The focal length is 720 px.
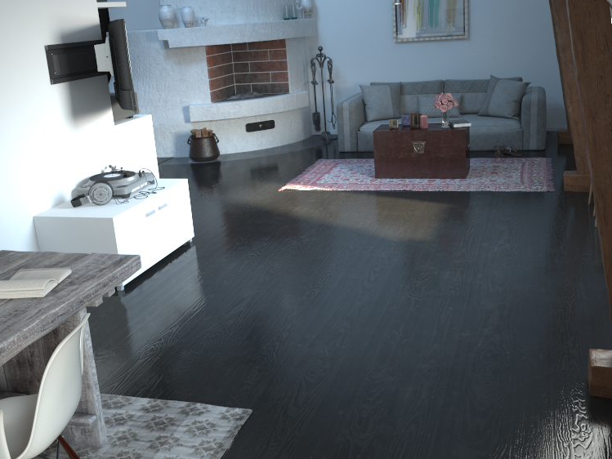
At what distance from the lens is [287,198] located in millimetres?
6851

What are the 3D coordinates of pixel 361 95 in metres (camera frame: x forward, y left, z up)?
(9.18, -0.71, 1.70)

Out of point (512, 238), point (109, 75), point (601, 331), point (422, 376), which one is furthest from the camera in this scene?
point (109, 75)

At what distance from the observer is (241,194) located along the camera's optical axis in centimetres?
713

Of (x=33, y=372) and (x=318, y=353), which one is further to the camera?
(x=318, y=353)

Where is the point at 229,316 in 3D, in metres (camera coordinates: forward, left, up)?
(4.29, 0.45, -0.51)

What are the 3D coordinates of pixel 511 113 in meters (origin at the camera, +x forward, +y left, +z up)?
(8.35, -2.39, 1.35)

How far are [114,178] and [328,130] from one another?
5.32 m

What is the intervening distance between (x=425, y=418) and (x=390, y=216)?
3.11 metres

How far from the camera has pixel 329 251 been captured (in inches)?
208

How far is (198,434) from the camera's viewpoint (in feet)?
10.1

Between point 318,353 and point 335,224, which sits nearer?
point 318,353

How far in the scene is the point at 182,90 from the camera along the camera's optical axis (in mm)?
9110

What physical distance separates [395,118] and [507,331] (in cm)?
540

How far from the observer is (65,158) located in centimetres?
516

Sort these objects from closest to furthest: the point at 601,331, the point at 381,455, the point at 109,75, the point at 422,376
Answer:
1. the point at 381,455
2. the point at 422,376
3. the point at 601,331
4. the point at 109,75

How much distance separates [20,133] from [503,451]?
11.6 feet

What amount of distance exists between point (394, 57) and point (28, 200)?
6035 millimetres

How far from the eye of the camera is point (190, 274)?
504 cm

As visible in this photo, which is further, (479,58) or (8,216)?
(479,58)

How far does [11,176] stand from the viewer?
4633mm

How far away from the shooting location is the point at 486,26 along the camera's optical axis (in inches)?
359

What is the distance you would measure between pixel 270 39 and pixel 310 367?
6.28 metres
